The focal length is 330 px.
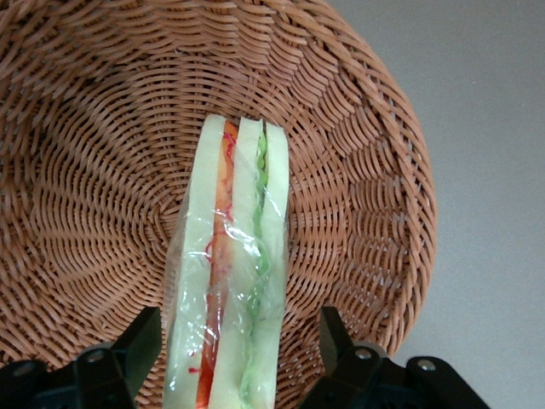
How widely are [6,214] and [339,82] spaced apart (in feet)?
0.725

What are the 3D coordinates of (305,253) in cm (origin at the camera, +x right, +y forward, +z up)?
(2.1, 22.7, -3.1)

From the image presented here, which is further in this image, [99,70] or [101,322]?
[101,322]

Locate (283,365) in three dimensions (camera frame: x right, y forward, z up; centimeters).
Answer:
(0.6, 23.5, -11.2)

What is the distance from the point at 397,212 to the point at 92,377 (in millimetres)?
160

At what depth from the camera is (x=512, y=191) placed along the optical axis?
237 millimetres

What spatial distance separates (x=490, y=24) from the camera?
214mm

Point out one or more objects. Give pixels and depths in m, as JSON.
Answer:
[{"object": "plastic-wrapped sandwich", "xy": [228, 280], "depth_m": 0.139}, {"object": "basket", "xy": [358, 171], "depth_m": 0.205}]

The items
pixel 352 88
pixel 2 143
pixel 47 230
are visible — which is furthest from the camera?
pixel 47 230

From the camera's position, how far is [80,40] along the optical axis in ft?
0.587

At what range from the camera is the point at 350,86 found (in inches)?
6.77

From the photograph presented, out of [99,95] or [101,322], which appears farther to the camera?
[101,322]

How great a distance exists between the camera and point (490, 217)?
24.1cm

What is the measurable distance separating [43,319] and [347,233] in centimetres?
21.6

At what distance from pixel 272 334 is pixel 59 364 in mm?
175

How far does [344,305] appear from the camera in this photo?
22.5 cm

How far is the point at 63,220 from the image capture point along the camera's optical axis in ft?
0.722

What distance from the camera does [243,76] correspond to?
202 millimetres
